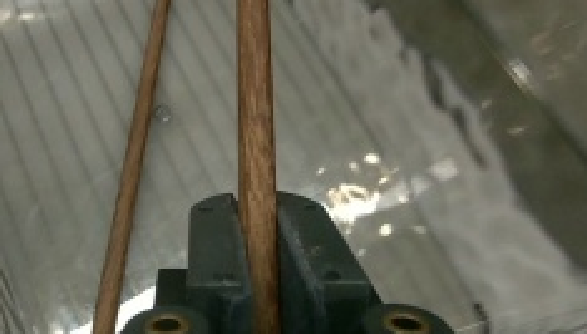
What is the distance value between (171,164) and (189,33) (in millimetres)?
61

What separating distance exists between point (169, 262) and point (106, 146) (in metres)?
0.051

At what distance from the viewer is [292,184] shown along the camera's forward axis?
0.209m

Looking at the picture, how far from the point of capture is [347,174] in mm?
216

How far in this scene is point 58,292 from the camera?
17.4 cm

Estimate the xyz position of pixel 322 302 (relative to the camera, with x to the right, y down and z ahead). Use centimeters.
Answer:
(0.4, 1.9, 7.7)

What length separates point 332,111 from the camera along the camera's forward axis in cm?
22.6

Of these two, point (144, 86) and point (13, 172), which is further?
point (144, 86)

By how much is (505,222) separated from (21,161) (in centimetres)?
16.7

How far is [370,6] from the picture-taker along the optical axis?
0.199 m

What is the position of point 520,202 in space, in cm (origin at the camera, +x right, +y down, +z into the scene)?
(6.6, 1.1, 17.2)

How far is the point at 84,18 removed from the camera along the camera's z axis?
223 mm

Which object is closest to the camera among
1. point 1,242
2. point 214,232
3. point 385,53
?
point 214,232

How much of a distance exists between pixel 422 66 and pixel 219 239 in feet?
0.390

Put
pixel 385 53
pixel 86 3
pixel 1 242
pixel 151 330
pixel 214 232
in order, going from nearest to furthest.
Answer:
pixel 151 330, pixel 214 232, pixel 1 242, pixel 385 53, pixel 86 3

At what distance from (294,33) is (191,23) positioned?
0.044 meters

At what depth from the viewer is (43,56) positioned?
0.694 ft

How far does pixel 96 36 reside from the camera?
220mm

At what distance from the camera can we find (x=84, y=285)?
6.95 inches

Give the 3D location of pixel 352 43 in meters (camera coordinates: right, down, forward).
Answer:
(0.021, -0.046, 0.216)

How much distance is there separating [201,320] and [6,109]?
0.166 m

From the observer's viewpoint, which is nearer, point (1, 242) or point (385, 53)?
point (1, 242)

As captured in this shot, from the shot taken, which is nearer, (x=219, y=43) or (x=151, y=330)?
(x=151, y=330)
